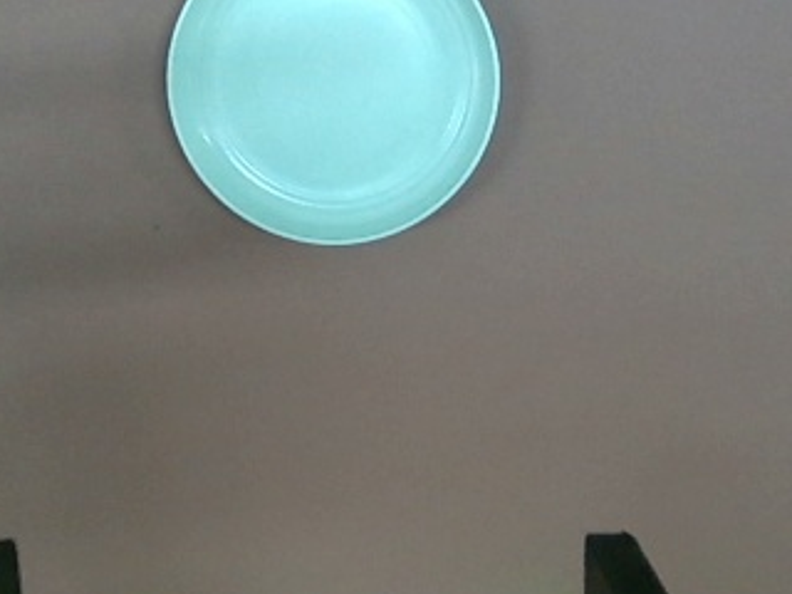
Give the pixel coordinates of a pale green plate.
x=332, y=80
